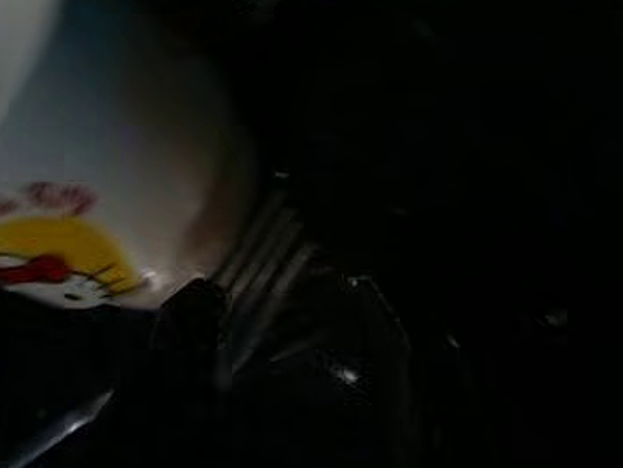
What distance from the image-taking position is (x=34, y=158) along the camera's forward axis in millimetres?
132

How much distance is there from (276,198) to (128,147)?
1.62 inches

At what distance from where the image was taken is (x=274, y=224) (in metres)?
0.169

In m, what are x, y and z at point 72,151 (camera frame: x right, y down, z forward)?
(-0.047, -0.016, 0.136)

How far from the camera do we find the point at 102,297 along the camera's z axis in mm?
159

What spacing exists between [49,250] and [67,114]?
0.099 ft

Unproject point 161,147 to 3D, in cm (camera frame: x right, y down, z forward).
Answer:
(-3.3, -1.9, 15.2)

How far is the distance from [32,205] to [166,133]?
0.108 feet

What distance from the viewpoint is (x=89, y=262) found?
15.0 cm

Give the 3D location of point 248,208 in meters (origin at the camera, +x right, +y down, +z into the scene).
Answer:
(-0.015, -0.006, 0.171)

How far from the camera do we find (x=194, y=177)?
0.524 ft

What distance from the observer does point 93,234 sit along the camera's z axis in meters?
0.147

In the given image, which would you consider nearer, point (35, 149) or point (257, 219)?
point (35, 149)

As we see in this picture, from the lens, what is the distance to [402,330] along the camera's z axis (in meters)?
0.090

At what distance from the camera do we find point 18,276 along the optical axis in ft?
0.478

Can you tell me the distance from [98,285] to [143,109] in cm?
4.0

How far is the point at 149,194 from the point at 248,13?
3.22 inches

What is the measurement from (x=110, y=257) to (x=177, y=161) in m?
0.026

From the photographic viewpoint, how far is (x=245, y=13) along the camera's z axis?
209mm
